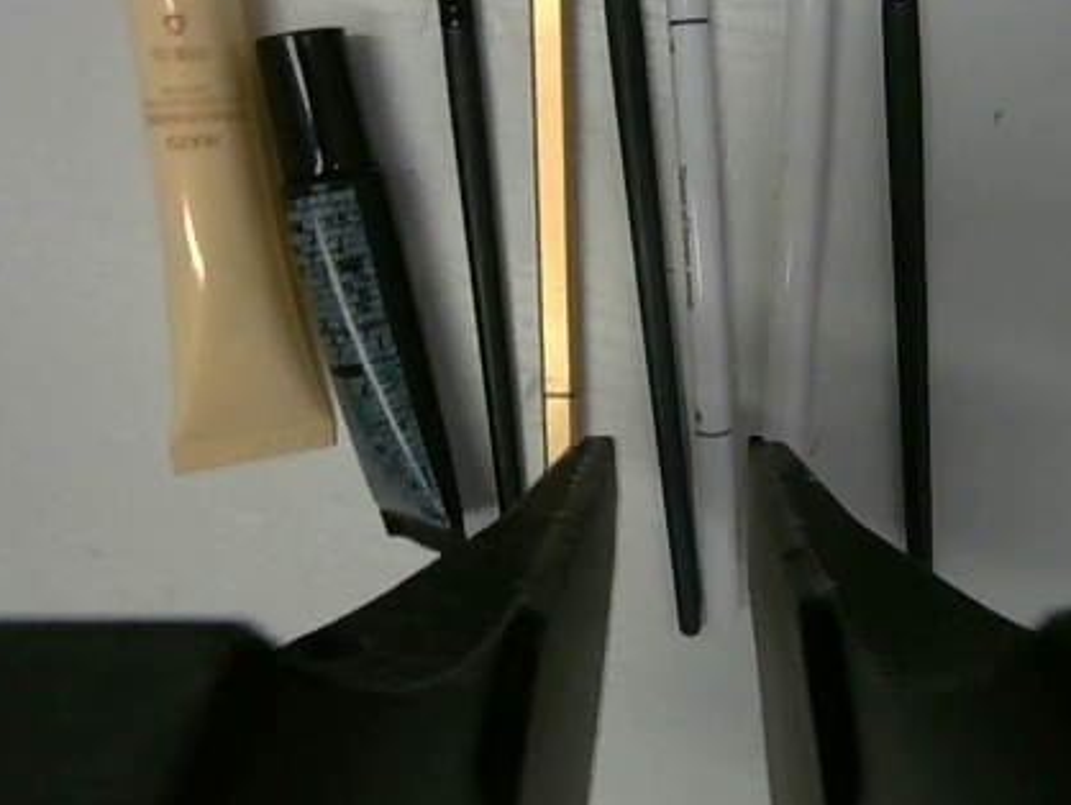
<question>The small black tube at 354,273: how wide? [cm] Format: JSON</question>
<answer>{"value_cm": 1.8}</answer>
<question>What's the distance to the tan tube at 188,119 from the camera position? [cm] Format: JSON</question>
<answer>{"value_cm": 17.0}</answer>
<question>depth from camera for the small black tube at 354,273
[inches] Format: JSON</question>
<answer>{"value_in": 6.8}</answer>
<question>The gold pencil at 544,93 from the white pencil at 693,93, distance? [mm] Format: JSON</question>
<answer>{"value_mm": 26}</answer>
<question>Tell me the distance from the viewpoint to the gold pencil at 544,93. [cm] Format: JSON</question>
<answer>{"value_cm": 17.5}</answer>
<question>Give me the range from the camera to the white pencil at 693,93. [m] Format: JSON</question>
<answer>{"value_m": 0.174}</answer>
